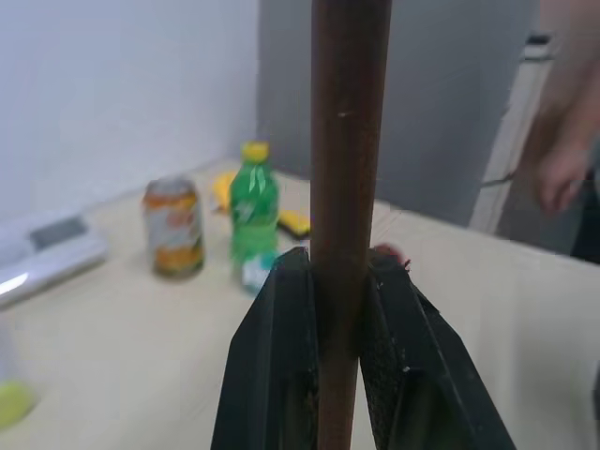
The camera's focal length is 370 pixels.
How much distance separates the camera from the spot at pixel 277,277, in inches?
3.1 in
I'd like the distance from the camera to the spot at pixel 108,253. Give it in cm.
51.0 cm
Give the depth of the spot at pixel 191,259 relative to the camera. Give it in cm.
45.8 cm
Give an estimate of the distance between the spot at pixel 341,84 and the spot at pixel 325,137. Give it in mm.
10 mm
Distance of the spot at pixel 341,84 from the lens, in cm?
6.6 cm
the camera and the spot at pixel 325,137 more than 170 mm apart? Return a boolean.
false
